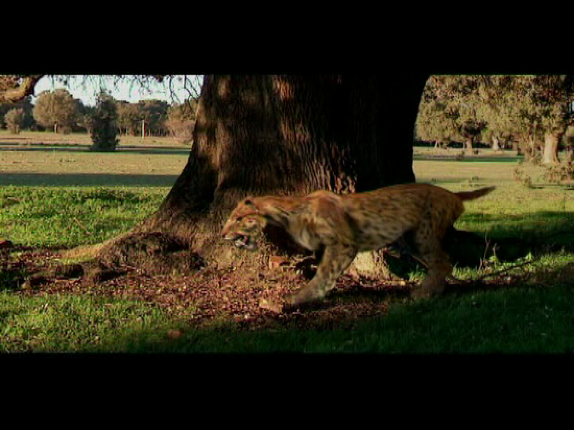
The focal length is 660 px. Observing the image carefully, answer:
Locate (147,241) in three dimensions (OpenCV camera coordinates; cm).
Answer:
(-171, 33, 812)

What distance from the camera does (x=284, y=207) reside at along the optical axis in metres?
4.64

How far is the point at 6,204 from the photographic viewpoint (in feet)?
55.7

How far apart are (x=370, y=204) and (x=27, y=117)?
196 feet

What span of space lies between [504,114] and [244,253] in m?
14.0

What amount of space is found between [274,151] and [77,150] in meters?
48.1

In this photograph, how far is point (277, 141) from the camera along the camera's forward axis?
7367 mm

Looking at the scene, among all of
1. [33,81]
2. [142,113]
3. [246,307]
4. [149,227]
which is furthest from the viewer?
[142,113]

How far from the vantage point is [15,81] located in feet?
43.7

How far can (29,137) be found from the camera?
215 feet

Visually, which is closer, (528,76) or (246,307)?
(246,307)

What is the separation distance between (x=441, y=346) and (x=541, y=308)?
5.45 ft

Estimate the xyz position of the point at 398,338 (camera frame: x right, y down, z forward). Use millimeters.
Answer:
(912, 1010, 5445)

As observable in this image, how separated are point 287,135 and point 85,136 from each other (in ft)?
196

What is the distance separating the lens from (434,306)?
573 centimetres

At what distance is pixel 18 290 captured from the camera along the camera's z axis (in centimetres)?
777

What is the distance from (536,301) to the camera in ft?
21.4

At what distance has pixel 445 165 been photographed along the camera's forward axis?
3950 centimetres

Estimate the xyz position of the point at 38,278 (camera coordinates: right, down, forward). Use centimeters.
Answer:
(-296, 76, 792)

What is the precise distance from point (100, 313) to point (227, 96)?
3.35 metres

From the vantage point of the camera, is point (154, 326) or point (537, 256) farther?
point (537, 256)

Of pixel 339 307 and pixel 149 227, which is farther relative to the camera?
pixel 149 227

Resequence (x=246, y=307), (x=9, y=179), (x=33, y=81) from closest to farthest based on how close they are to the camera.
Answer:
(x=246, y=307), (x=33, y=81), (x=9, y=179)
